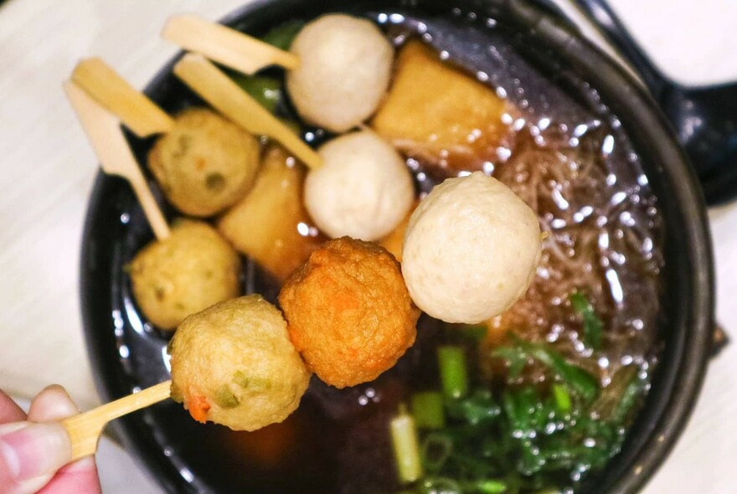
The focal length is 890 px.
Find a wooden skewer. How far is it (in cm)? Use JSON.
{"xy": [115, 151], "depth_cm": 26.2}
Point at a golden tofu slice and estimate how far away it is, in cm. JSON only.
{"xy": [273, 218], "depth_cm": 28.0}
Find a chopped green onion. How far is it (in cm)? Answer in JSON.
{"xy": [405, 447], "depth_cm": 28.2}
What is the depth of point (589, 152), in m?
0.28
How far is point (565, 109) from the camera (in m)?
0.28
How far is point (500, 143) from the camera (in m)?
0.28
